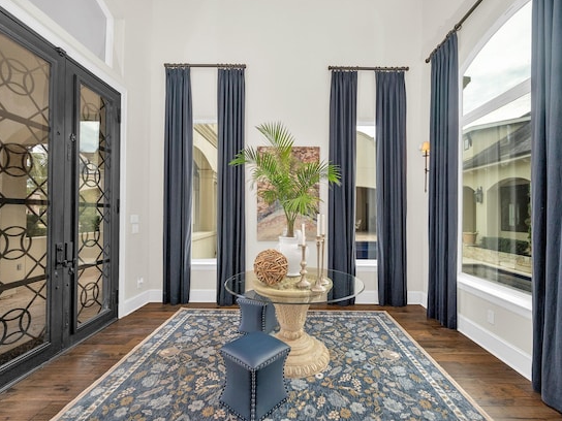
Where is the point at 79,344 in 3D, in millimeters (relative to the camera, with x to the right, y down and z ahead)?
(-2007, 1335, 2669)

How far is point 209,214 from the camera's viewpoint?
4023 mm

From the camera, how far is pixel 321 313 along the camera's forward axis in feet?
10.9

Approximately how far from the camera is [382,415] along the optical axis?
1.64m

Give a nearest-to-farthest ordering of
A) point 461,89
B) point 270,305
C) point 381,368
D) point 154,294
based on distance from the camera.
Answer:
1. point 381,368
2. point 270,305
3. point 461,89
4. point 154,294

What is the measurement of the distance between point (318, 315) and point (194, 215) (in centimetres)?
234

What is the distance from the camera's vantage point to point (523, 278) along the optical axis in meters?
2.29

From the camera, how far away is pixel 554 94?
170 centimetres

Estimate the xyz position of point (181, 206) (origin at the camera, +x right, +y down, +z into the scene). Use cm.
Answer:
(-142, -5, 378)

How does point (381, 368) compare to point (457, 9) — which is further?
point (457, 9)

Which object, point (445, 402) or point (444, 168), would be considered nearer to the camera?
point (445, 402)

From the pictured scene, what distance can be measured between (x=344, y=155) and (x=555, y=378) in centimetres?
294

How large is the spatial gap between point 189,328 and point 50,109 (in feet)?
8.20

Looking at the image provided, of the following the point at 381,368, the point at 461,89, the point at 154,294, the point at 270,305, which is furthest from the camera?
the point at 154,294

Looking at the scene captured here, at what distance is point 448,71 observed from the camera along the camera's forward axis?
9.90ft

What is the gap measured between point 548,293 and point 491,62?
2.38m

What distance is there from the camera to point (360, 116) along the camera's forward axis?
382 cm

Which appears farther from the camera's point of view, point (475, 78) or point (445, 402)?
point (475, 78)

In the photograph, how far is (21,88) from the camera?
85.7 inches

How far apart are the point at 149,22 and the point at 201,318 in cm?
421

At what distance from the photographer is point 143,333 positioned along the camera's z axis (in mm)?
2884

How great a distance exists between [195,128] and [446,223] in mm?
3673

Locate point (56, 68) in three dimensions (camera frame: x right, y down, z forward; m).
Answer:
(-2.04, -1.29, 2.47)
